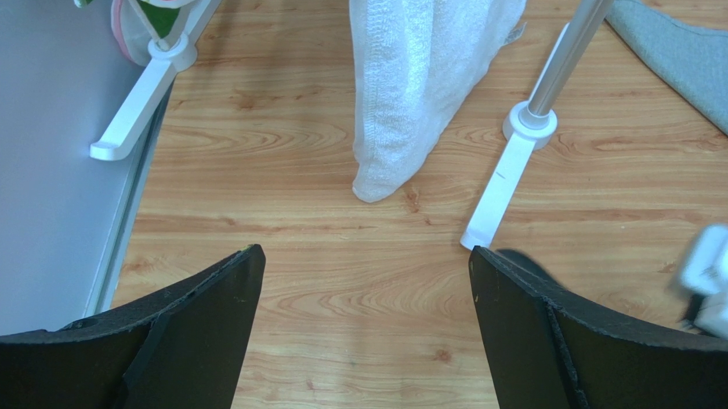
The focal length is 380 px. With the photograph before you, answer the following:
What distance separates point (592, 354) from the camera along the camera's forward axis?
0.224 feet

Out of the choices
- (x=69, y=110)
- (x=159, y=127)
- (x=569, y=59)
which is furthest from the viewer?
(x=159, y=127)

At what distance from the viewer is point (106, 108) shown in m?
0.481

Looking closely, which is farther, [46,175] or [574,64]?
[46,175]

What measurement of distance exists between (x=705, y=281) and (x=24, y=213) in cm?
53.9

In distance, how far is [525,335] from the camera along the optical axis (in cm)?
9.7

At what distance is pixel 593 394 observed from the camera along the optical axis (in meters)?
0.067

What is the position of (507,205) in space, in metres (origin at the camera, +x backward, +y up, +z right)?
(-0.430, -0.001, 0.165)

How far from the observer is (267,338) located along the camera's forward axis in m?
0.379

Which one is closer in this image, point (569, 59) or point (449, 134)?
point (569, 59)

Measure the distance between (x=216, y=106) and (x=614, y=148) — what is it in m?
0.511

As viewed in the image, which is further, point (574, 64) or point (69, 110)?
point (69, 110)

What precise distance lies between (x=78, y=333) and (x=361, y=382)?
13.12 inches

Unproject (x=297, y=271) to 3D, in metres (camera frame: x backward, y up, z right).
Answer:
(-0.407, -0.072, -0.071)

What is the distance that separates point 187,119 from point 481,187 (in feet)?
1.268

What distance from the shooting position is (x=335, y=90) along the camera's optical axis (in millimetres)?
509

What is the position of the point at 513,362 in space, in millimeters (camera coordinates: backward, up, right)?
(-105, -45, 42)

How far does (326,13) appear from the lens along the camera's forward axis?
1.878ft

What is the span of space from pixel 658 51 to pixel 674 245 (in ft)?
0.949

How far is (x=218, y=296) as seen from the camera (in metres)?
0.104

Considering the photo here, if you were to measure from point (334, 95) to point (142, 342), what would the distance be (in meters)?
0.467

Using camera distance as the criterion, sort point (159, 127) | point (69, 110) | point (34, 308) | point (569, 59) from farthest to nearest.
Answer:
point (159, 127), point (69, 110), point (34, 308), point (569, 59)

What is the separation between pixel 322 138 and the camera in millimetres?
477
